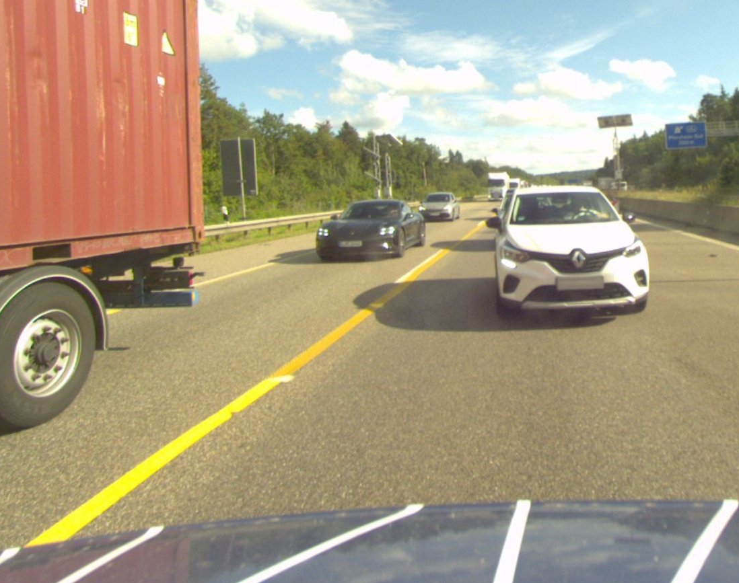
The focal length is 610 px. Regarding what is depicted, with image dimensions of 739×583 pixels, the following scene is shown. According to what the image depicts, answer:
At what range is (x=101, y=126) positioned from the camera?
17.9 feet

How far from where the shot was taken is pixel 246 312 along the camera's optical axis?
979cm

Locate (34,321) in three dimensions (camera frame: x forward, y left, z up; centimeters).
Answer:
(497, 214, -14)

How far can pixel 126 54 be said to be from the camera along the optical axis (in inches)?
224

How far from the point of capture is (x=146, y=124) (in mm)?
5976

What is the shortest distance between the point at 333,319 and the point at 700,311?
16.0 ft

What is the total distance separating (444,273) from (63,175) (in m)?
8.31

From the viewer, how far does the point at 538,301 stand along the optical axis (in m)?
6.56

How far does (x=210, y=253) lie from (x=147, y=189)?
1368 centimetres

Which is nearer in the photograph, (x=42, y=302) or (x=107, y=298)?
(x=42, y=302)

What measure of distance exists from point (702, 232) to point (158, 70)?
1771cm

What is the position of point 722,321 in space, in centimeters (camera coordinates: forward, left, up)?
(668, -423, -42)

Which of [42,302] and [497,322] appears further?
[497,322]

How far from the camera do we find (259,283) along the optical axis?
1291 cm

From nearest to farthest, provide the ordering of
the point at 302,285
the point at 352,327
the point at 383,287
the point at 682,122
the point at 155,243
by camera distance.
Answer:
1. the point at 155,243
2. the point at 352,327
3. the point at 383,287
4. the point at 302,285
5. the point at 682,122

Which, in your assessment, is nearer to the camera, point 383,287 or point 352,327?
point 352,327

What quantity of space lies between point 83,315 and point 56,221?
0.76 m

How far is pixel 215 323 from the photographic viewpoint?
9.24 m

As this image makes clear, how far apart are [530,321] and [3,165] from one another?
5409 millimetres

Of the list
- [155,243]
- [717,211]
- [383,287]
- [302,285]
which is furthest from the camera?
[717,211]

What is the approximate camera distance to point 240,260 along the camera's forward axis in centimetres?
1728

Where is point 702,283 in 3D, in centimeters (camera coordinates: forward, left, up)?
(919, -551, 5)

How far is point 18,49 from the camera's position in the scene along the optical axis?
468 cm
